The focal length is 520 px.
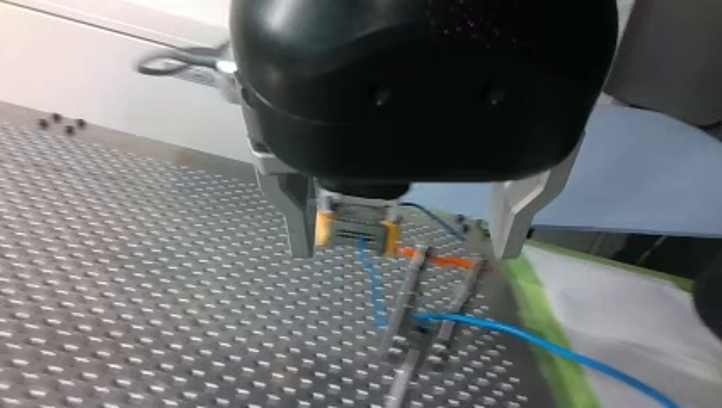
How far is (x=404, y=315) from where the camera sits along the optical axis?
0.235 m

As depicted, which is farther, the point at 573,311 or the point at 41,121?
the point at 41,121

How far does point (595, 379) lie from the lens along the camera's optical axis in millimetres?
456

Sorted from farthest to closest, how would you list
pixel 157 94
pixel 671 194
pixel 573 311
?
pixel 157 94
pixel 671 194
pixel 573 311

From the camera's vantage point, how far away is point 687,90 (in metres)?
1.101

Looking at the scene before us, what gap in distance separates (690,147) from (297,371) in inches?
36.36

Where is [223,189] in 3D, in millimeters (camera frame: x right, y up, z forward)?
(-164, 35, 593)

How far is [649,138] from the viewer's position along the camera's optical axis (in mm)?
981

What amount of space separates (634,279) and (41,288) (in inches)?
26.71

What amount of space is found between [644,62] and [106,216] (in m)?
1.191

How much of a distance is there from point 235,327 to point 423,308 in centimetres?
17.8

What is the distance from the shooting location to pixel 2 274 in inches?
14.60

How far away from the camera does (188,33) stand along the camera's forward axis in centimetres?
106.3

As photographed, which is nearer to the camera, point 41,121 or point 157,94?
point 41,121

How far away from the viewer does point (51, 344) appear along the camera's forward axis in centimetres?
32.9

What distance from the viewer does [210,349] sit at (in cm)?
36.2

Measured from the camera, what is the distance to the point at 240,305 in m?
0.414

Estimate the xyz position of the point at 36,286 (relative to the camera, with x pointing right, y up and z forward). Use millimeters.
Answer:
(-236, -48, 371)

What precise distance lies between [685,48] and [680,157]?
0.328 metres

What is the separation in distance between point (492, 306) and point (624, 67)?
983mm

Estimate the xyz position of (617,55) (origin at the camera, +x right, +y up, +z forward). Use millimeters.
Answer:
(608, 401, 1262)

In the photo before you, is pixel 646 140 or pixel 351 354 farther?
pixel 646 140

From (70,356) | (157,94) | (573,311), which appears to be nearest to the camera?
(70,356)
